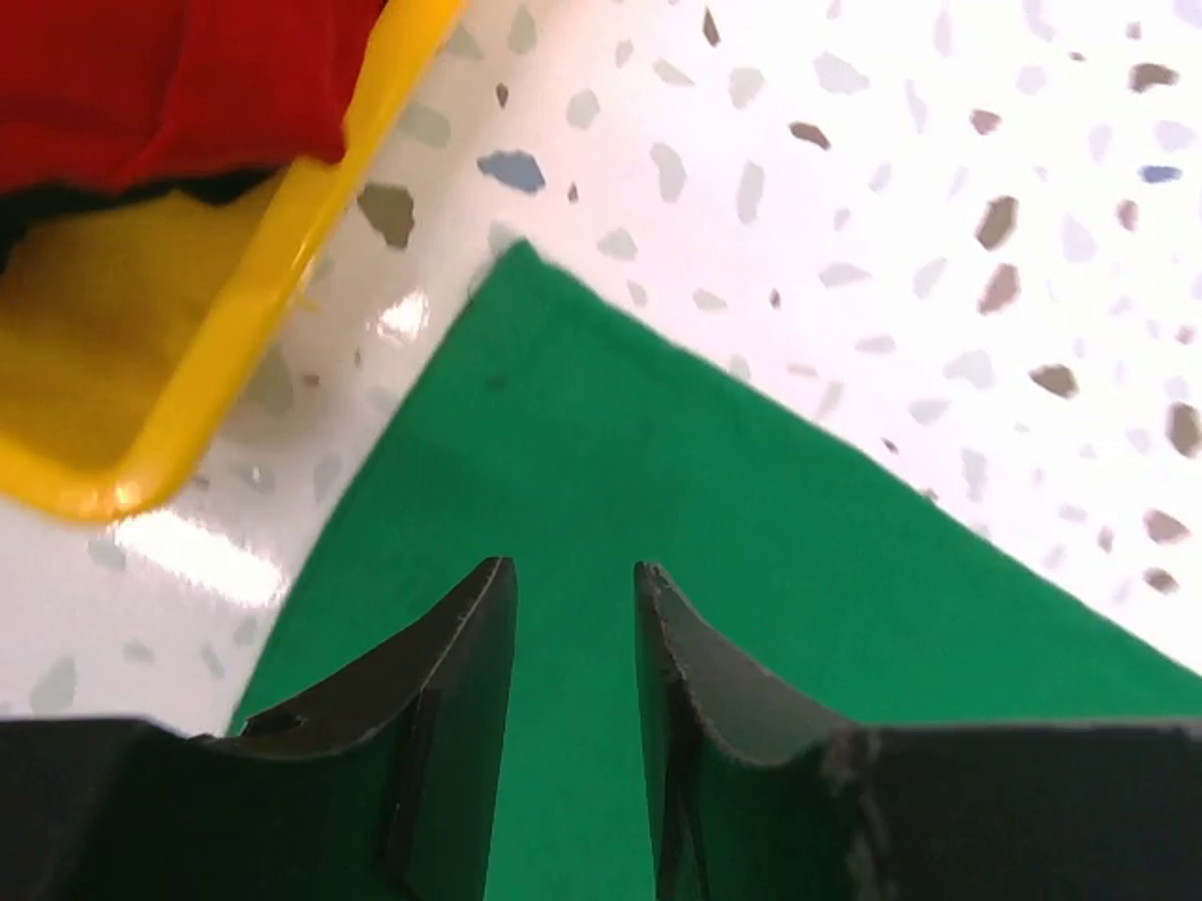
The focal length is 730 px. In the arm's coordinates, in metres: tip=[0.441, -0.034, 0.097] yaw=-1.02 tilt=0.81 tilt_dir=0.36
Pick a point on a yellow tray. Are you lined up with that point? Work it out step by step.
Yellow tray: pixel (143, 310)
Going straight down, the gripper lands at: (530, 522)
Error right in the picture ≈ -0.106 m
Error up in the picture ≈ 0.060 m
Picture right, in the arm's axes = (cos(yaw), sin(yaw)) = (cos(-1.02), sin(-1.02)) = (0.523, -0.852)
Picture up, in the arm's axes = (-sin(yaw), cos(yaw)) = (0.852, 0.523)
Move = error right × picture right + error up × picture up = -0.106 × (0.523, -0.852) + 0.060 × (0.852, 0.523) = (-0.004, 0.122) m
New position = tip + move = (0.441, -0.034) + (-0.004, 0.122) = (0.437, 0.088) m
Distance to move = √((-0.004)² + 0.122²) = 0.122 m
Lined up (within 0.02 m)? 0.122 ≥ 0.02, so no
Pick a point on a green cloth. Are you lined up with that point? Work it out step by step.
Green cloth: pixel (560, 442)
Going straight down, the gripper lands at: (530, 522)
Error right in the picture ≈ 0.009 m
Error up in the picture ≈ 0.025 m
Picture right, in the arm's axes = (cos(yaw), sin(yaw)) = (cos(-1.02), sin(-1.02)) = (0.523, -0.852)
Picture up, in the arm's axes = (-sin(yaw), cos(yaw)) = (0.852, 0.523)
Move = error right × picture right + error up × picture up = 0.009 × (0.523, -0.852) + 0.025 × (0.852, 0.523) = (0.026, 0.005) m
New position = tip + move = (0.441, -0.034) + (0.026, 0.005) = (0.467, -0.029) m
Distance to move = √(0.026² + 0.005²) = 0.026 m
Lined up (within 0.02 m)? 0.026 ≥ 0.02, so no
